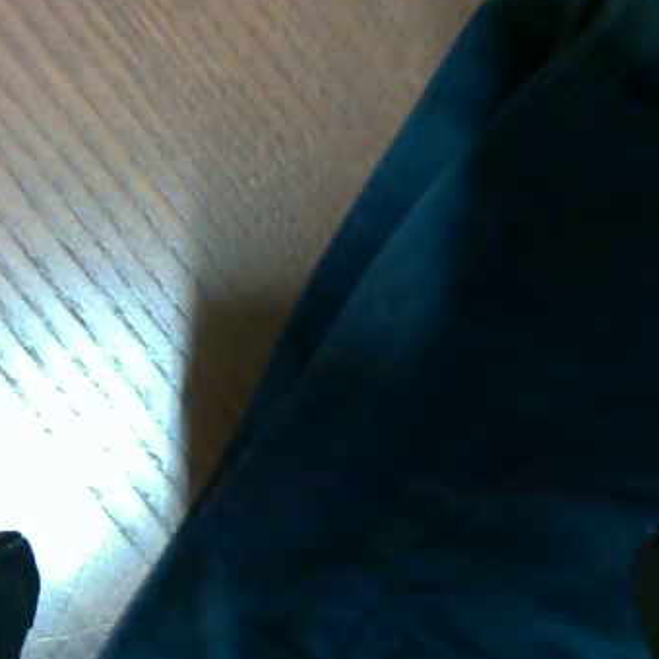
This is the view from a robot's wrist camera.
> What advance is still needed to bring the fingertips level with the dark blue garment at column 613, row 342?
6.3 centimetres
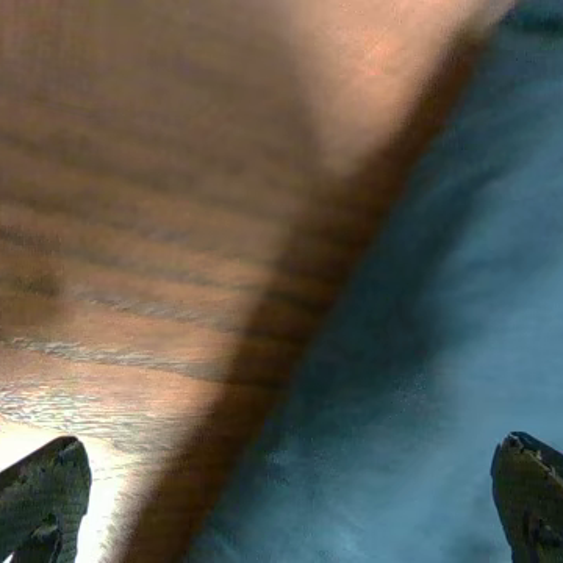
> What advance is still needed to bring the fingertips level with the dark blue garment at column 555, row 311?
6.6 centimetres
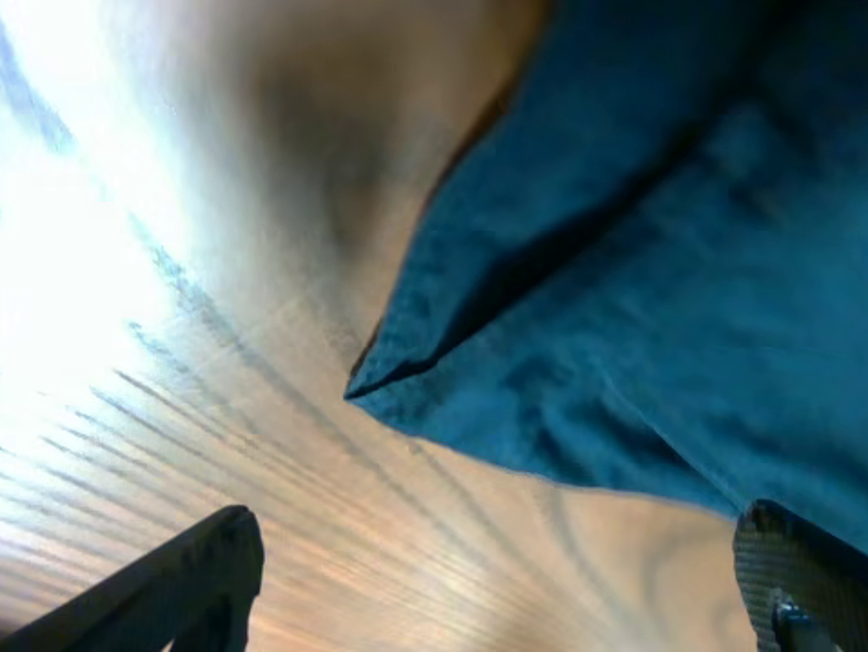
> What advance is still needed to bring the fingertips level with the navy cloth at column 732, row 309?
7.9 centimetres
